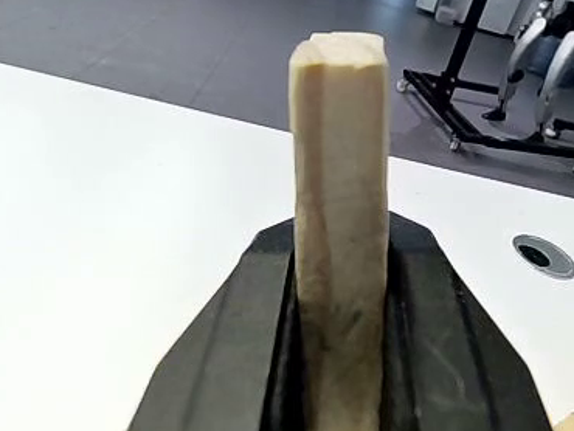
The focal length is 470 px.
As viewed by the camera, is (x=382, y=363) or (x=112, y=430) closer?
(x=382, y=363)

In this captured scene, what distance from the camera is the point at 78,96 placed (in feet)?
1.557

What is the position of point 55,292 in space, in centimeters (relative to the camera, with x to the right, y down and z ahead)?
(-12.7, 4.2, 28.8)

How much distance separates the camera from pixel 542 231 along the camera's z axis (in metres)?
0.436

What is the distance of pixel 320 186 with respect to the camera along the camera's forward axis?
0.208ft

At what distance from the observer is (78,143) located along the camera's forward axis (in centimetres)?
41.2

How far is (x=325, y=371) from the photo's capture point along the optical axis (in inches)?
2.85

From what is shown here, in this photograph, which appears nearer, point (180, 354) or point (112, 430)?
point (180, 354)

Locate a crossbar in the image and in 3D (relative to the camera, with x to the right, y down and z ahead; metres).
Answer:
(340,189), at (0.007, -0.003, 0.063)

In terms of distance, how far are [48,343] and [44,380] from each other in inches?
0.87

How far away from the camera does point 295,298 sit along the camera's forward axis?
0.232 feet

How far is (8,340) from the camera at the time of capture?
259 mm

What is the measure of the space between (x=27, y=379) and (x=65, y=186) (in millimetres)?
158

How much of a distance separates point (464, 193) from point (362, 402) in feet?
1.433

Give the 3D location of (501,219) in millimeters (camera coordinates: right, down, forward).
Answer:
(211, 5, 441)

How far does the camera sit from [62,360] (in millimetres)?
255

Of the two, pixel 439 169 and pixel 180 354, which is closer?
pixel 180 354
